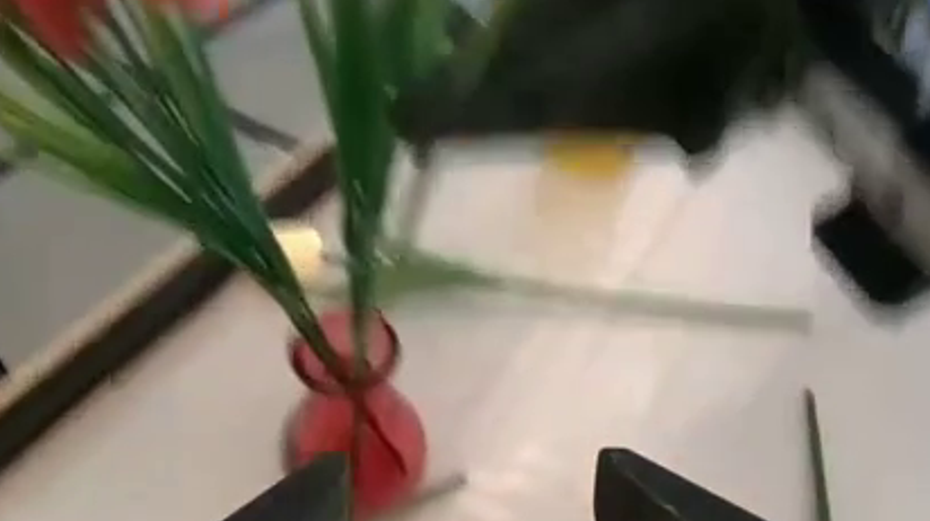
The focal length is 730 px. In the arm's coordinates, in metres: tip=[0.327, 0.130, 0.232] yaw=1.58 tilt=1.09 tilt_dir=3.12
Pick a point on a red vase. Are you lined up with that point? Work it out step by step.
Red vase: pixel (351, 420)
Where the gripper would land if it went straight down: below the image
Offset right in the image ≈ -0.026 m
Offset up in the image ≈ 0.125 m
Image right, in the arm's axes = (cos(yaw), sin(yaw)) = (cos(1.58), sin(1.58)) = (-0.009, 1.000)
Image up, in the arm's axes = (-sin(yaw), cos(yaw)) = (-1.000, -0.009)
Move = offset right × image right + offset up × image up = -0.026 × (-0.009, 1.000) + 0.125 × (-1.000, -0.009) = (-0.125, -0.027) m
New position = tip + move = (0.327, 0.130) + (-0.125, -0.027) = (0.202, 0.103) m
Length of the move = √((-0.125)² + (-0.027)²) = 0.128 m
Lined up (within 0.02 m)? 0.128 ≥ 0.02, so no
